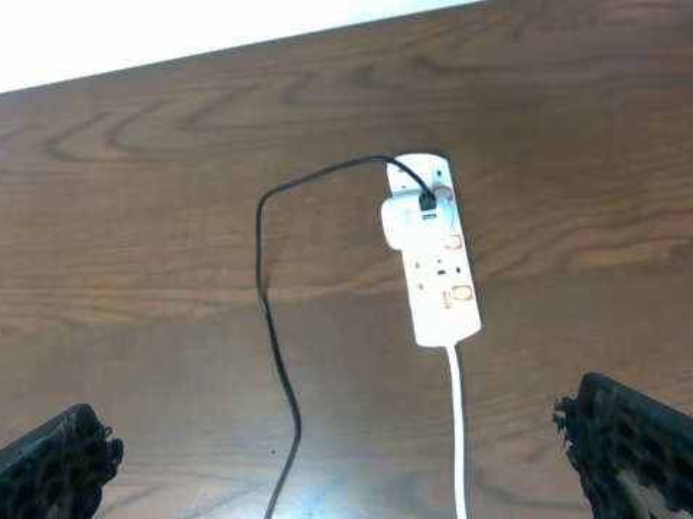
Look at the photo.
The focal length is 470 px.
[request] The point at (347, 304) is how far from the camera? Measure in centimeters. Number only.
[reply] 50.9
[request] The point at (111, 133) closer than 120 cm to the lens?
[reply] Yes
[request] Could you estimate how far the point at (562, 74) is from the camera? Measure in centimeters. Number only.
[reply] 55.4
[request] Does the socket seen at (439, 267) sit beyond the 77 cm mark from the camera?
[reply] No
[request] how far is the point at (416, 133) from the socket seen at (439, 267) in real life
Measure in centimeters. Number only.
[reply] 17.1
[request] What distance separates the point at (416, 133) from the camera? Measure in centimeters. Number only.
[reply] 55.3
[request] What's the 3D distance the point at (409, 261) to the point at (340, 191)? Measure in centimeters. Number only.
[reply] 12.1
